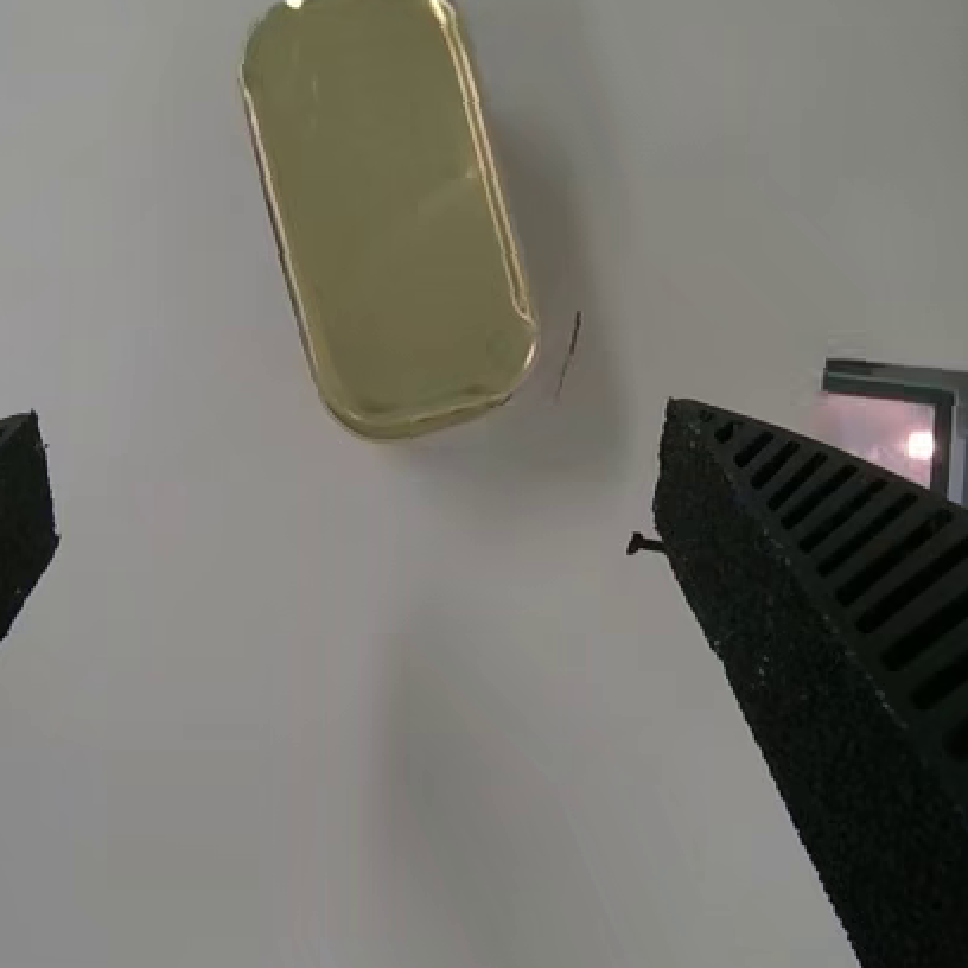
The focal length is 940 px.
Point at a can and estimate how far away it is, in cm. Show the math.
Position in the image: (390, 207)
Endpoints: (277, 235), (500, 180)
Apparent size = sqrt((500 - 277)**2 + (235 - 180)**2) = 230 px
Real size ~ 5.0 cm
Distance = focal length * real size / apparent size = 940 * 5.0 / 230 = 20.4 cm
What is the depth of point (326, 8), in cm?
20.2
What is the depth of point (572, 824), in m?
0.252
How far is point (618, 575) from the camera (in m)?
0.253
